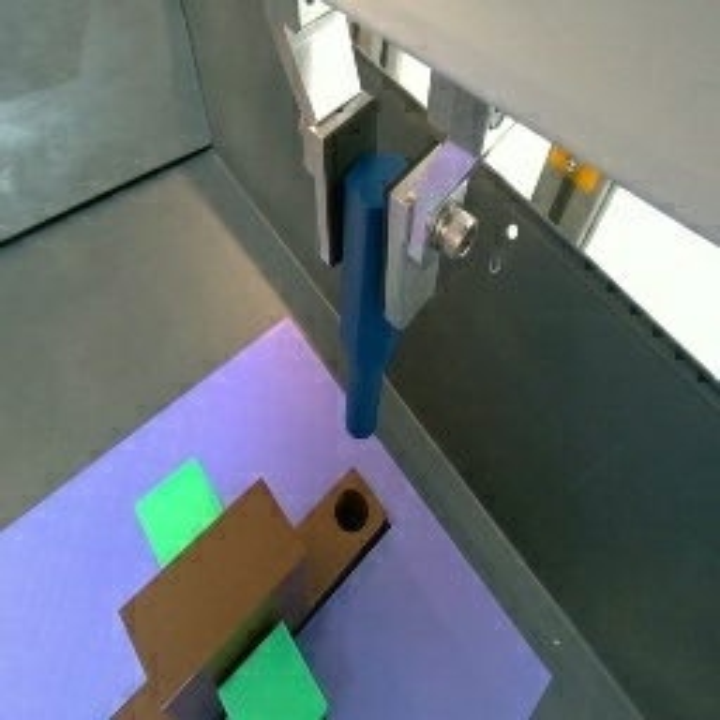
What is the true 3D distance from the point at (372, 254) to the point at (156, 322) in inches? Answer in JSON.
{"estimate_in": 11.2}
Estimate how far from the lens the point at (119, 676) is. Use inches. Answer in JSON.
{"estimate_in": 8.1}
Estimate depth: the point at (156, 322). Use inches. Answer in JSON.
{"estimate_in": 14.4}
